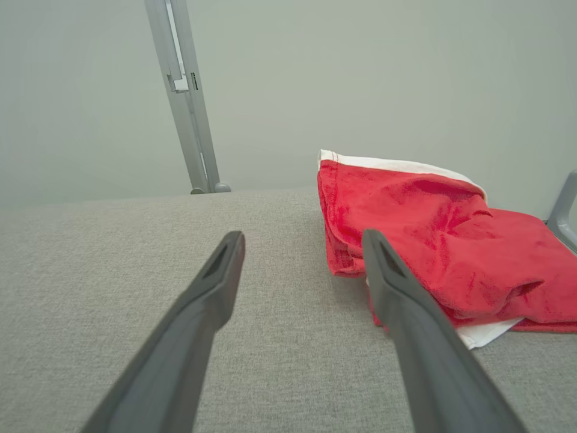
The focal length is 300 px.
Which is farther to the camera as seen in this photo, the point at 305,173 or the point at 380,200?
the point at 305,173

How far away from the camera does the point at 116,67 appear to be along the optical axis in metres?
0.537

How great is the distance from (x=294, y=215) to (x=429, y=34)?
1.507 feet

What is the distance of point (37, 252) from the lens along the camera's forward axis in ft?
1.039

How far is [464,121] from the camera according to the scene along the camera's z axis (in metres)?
0.621

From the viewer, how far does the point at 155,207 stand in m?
0.386

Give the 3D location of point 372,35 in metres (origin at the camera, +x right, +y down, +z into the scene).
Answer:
(0.155, -0.333, 0.534)

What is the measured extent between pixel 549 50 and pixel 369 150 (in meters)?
0.395

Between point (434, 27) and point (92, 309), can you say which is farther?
point (434, 27)

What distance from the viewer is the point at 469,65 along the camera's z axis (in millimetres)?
565

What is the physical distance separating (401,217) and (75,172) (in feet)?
2.296

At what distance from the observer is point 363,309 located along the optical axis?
0.780ft

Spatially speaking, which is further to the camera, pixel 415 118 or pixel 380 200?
pixel 415 118

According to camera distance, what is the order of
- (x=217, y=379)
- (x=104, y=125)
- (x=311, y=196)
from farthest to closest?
(x=104, y=125)
(x=311, y=196)
(x=217, y=379)

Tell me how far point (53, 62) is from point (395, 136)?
0.675 metres

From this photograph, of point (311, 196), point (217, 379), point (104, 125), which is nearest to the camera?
point (217, 379)

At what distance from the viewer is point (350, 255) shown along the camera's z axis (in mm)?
225

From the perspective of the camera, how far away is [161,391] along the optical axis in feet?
0.190

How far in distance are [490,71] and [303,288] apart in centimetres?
61.1

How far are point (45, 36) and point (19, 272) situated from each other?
1.475ft

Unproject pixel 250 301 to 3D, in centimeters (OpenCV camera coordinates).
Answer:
(-3.1, 7.1, 24.7)

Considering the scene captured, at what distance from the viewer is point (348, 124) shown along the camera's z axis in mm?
617

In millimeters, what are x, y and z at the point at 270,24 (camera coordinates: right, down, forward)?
(-31, -337, 515)
